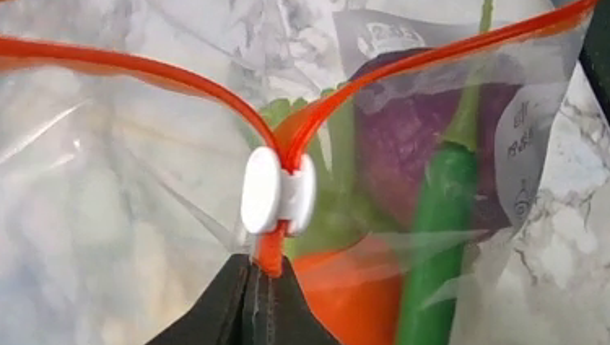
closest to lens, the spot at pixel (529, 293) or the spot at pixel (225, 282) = The spot at pixel (225, 282)
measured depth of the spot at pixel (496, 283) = 14.0 in
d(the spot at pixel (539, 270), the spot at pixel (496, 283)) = 0.8 in
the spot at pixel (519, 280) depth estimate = 13.8 in
